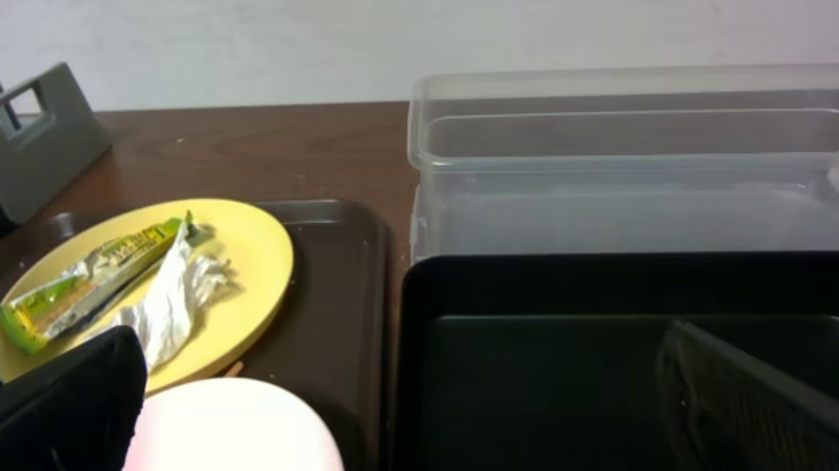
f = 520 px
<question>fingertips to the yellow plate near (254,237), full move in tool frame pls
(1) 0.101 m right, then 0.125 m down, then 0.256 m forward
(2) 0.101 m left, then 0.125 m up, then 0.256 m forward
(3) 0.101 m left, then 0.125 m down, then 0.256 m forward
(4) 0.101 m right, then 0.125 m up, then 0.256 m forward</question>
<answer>(3) 0.101 m left, then 0.125 m down, then 0.256 m forward</answer>
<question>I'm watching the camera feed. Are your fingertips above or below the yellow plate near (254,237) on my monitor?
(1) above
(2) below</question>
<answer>(2) below</answer>
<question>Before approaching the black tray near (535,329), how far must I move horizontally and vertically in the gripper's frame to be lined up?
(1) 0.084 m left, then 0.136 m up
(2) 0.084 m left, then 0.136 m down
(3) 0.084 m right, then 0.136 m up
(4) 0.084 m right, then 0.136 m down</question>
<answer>(4) 0.084 m right, then 0.136 m down</answer>
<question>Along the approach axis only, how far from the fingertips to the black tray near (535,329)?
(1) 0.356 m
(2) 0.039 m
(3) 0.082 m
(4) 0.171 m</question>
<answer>(4) 0.171 m</answer>
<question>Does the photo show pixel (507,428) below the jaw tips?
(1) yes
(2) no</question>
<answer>(1) yes</answer>
